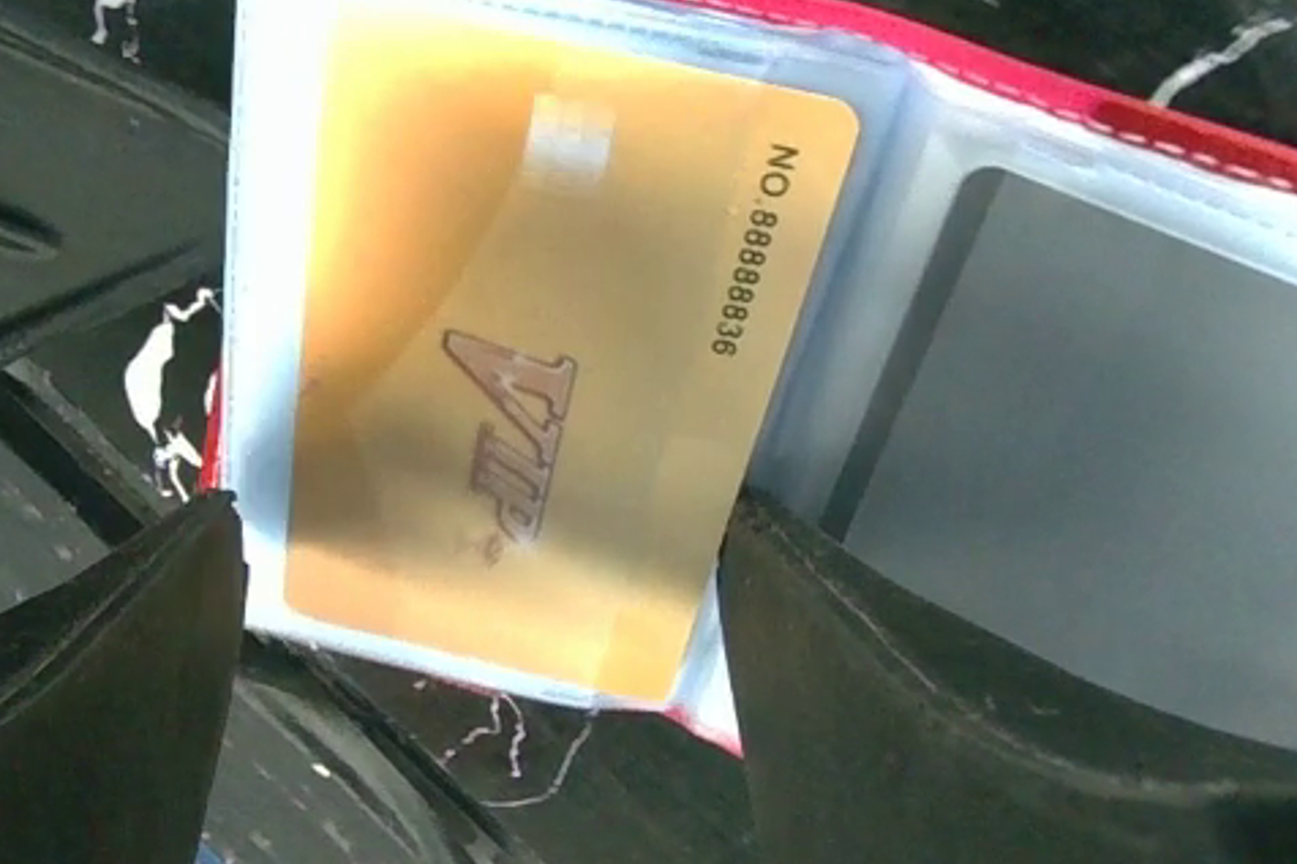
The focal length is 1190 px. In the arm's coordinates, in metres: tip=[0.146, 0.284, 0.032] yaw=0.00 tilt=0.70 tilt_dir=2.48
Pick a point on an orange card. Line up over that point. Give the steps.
Orange card: pixel (535, 374)
Spot straight below the gripper: (477, 509)
Gap right in the image ≈ 0.009 m
Gap up in the image ≈ 0.022 m
Image right, in the arm's axes = (cos(yaw), sin(yaw)) = (cos(0.00), sin(0.00)) = (1.000, 0.000)
Image up, in the arm's axes = (-sin(yaw), cos(yaw)) = (0.000, 1.000)
Move = gap right * image right + gap up * image up = 0.009 * (1.000, 0.000) + 0.022 * (0.000, 1.000) = (0.009, 0.022) m
Target = tip + move = (0.146, 0.284) + (0.009, 0.022) = (0.155, 0.306) m
Length of the move = sqrt(0.009^2 + 0.022^2) = 0.024 m
Lined up to begin with (within 0.02 m)? 0.024 >= 0.02, so no
